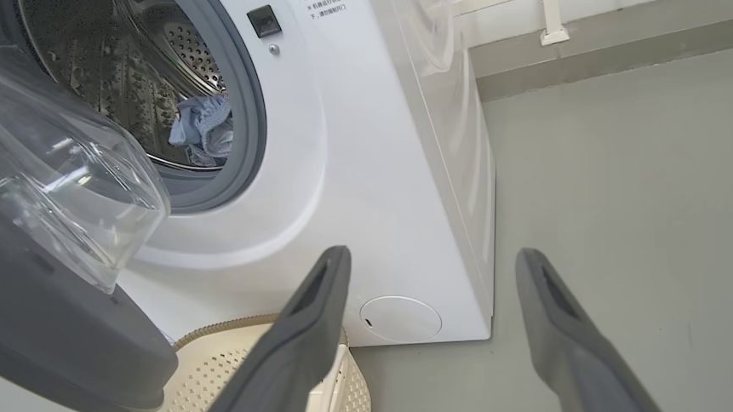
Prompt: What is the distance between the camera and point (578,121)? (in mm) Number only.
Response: 789

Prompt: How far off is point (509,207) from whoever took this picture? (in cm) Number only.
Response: 68

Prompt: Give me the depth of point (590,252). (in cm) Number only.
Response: 55

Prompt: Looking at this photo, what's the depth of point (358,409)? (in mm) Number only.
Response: 460

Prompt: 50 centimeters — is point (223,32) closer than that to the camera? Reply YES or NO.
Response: YES

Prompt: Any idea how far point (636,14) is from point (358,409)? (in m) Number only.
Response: 1.05

